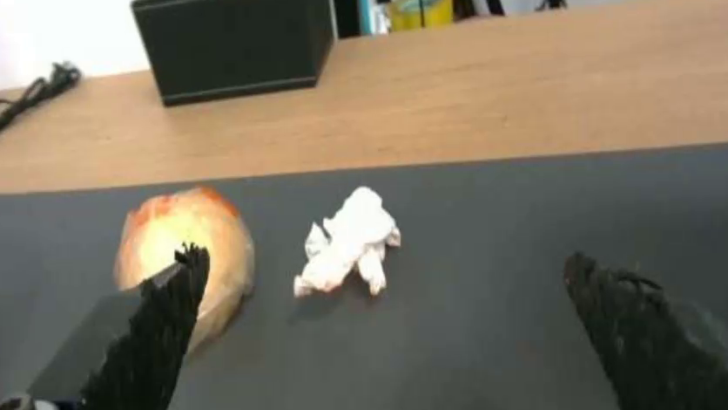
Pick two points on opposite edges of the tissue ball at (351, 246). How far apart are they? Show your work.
Actual size: about 6.1 cm
Opposite edges: (340, 286), (368, 188)
Size in pixels = sqrt((368 - 340)^2 + (286 - 188)^2) = 102 px
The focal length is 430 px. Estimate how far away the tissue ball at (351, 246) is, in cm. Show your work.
Distance from the camera = focal length * actual size / size in pixels = 430 * 6.1 / 102 = 25.7 cm
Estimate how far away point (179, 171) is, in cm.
41.1
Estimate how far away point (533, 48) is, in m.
0.46
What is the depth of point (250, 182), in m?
0.38
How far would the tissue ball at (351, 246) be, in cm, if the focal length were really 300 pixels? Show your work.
Distance from the camera = focal length * actual size / size in pixels = 300 * 6.1 / 102 = 17.9 cm
